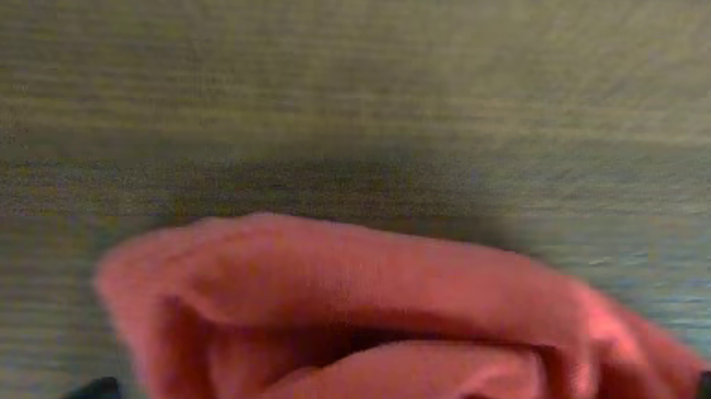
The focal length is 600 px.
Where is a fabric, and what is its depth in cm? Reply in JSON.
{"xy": [401, 379], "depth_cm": 11.6}
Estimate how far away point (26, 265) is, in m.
0.139
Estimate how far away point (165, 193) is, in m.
0.142
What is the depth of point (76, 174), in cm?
14.1
